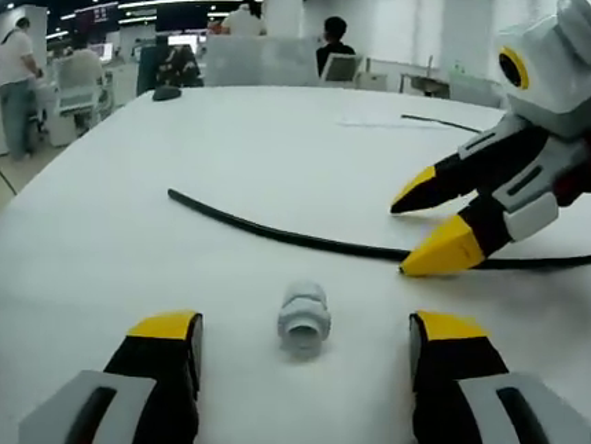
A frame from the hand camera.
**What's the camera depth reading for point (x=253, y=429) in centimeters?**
8.7

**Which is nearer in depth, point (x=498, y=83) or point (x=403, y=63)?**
point (x=498, y=83)

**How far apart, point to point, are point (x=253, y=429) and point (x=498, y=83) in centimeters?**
305.9

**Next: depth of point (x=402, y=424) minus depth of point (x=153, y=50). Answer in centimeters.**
-179.2

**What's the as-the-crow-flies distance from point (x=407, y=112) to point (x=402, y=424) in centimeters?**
74.1

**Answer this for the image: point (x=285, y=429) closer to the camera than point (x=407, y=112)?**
yes

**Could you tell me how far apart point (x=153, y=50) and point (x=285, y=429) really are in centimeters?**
259.2

